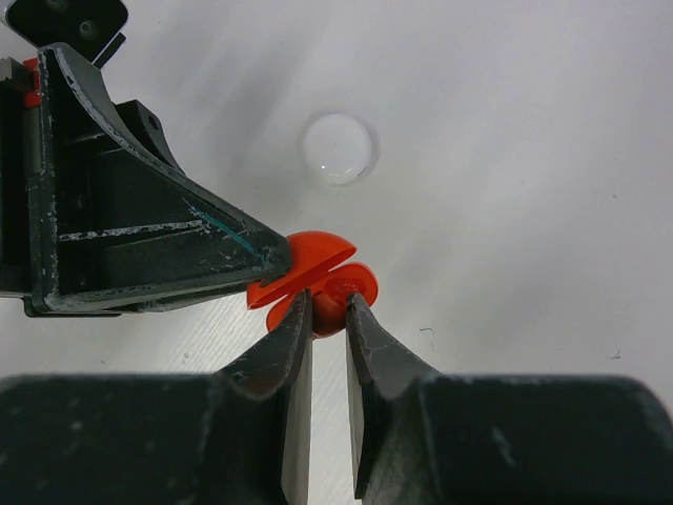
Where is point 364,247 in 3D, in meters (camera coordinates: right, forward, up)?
(0.020, 0.295, 0.004)

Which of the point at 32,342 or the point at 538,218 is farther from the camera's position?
the point at 32,342

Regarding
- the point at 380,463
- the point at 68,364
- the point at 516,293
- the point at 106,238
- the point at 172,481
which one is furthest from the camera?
the point at 68,364

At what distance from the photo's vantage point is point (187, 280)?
143 mm

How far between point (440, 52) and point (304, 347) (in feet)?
0.909

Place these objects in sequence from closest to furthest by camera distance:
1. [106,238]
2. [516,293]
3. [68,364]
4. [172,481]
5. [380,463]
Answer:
[172,481] → [380,463] → [106,238] → [516,293] → [68,364]

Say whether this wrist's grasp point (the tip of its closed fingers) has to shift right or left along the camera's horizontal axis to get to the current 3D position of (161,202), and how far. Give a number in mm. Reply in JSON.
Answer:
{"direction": "left", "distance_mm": 62}

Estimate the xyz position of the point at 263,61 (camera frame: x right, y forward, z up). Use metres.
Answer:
(-0.056, 0.314, 0.148)

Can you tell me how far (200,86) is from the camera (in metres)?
0.319

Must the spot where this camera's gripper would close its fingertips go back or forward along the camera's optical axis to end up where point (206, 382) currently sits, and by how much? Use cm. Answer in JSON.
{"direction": "back", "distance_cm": 11.5}

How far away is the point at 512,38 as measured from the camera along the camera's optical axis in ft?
0.961

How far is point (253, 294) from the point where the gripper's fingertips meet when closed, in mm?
29

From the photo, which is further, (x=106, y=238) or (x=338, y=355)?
(x=338, y=355)

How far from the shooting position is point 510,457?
0.101ft

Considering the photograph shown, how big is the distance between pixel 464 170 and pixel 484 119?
4.0 centimetres

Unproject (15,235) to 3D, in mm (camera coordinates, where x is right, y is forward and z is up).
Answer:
(-111, 140, 6)

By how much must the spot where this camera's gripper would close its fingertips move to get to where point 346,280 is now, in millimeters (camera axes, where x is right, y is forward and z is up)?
(6, 9, 7)

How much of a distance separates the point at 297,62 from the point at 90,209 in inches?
8.42

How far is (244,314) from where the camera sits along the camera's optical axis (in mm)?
302

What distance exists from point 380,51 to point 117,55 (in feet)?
0.695

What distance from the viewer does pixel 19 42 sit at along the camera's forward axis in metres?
0.340

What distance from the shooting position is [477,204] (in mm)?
288

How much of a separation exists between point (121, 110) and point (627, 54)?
1.066ft

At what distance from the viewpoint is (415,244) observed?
29.1 cm

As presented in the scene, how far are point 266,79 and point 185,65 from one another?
6.8 cm

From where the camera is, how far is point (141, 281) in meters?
0.146
